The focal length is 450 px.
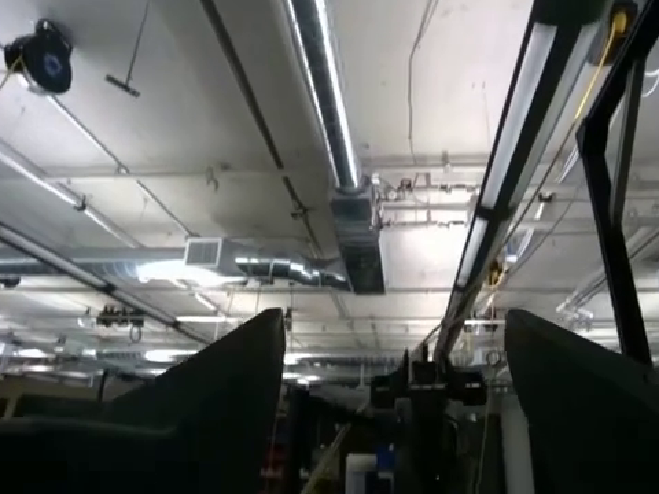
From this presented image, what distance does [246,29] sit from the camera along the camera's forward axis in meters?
2.149

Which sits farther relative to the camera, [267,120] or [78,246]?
[78,246]

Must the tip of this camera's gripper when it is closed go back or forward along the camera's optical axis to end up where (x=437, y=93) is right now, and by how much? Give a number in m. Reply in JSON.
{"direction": "forward", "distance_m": 2.359}

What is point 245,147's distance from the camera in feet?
9.904

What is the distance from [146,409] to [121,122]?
10.368 ft

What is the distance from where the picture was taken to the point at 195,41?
223.2 centimetres

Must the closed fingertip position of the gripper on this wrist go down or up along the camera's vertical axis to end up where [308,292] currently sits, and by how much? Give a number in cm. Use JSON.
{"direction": "down", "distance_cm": 49.9}

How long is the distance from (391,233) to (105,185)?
2300mm

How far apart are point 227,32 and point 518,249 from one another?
3.021m

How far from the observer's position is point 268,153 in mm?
3054

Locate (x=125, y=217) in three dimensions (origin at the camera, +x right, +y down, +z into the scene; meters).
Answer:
(-1.752, -0.255, 3.938)

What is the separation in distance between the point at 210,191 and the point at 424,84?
1886 millimetres

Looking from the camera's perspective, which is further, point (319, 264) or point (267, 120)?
point (319, 264)

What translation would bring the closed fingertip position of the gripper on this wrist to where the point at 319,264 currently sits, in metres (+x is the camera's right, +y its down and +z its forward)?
(-0.111, 0.148, 4.300)

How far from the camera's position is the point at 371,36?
2.128 m

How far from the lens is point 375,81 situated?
240.6 centimetres

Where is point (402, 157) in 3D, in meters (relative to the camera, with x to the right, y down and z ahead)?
(0.502, -0.610, 2.998)

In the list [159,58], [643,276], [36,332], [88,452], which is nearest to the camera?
[88,452]

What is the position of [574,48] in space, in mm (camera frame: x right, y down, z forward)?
(733, -594, 1280)

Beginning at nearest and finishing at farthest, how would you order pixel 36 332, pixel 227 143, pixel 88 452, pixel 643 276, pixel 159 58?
pixel 88 452, pixel 159 58, pixel 227 143, pixel 643 276, pixel 36 332

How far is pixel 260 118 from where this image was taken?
274.0cm

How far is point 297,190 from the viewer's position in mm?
3471

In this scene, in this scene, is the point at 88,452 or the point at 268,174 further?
the point at 268,174

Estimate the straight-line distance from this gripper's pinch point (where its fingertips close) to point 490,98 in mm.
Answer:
2662

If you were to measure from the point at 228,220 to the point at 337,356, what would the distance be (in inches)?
102.54

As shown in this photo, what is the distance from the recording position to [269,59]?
232.4 centimetres

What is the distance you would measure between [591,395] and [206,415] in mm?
61
